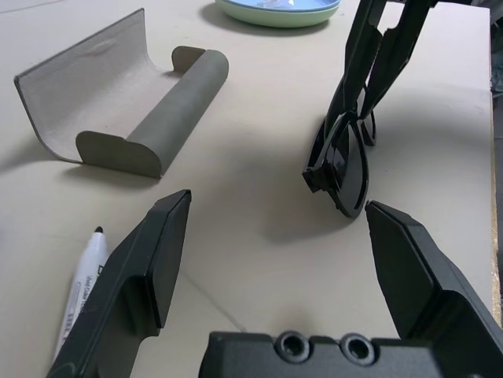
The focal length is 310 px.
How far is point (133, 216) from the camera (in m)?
0.179
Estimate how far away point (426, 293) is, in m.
0.081
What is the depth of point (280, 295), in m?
0.148
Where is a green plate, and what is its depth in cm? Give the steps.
Position in the image: (267, 16)
Endpoints: (227, 14), (332, 14)
Size in pixels = 332 - 227 = 105 px
Actual size ≈ 14.8 cm
Distance from the camera = focal length · actual size / size in pixels = 310 · 14.8 / 105 = 43.7 cm
